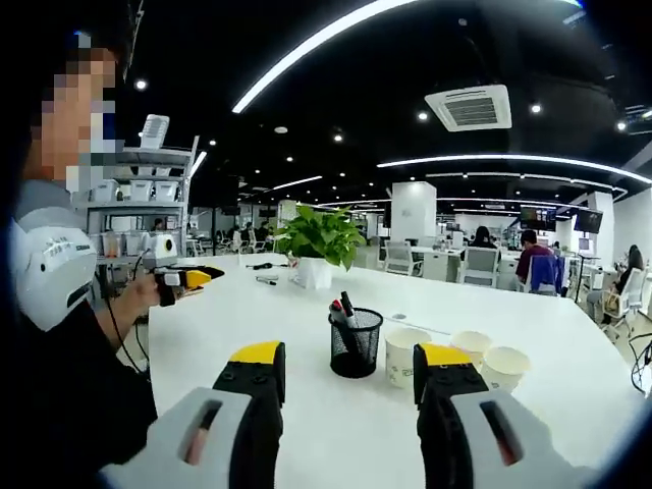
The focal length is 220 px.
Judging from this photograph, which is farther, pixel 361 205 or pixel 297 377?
pixel 361 205

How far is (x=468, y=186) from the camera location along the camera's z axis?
533.2 cm

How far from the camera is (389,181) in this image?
19.068 feet

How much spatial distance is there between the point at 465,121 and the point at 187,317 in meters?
3.095

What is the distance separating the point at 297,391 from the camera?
26.2cm

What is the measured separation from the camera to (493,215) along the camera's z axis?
4.907 metres

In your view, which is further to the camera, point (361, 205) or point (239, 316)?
point (361, 205)

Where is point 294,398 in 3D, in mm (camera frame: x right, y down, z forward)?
(-68, 214, 245)

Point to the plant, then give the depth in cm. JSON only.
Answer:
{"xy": [318, 239], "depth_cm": 78.6}

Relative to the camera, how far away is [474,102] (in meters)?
1.598

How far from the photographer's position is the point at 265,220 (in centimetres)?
587.5

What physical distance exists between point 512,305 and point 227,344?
90.7cm

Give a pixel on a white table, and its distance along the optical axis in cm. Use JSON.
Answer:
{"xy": [306, 408], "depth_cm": 22.9}

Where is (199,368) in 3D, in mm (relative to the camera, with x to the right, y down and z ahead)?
(-247, 206, 265)

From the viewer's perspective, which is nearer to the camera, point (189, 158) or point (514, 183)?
point (189, 158)

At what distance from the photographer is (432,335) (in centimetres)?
45.1

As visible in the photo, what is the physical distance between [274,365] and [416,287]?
915 millimetres

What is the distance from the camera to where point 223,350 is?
337mm

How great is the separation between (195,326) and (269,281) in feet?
1.615
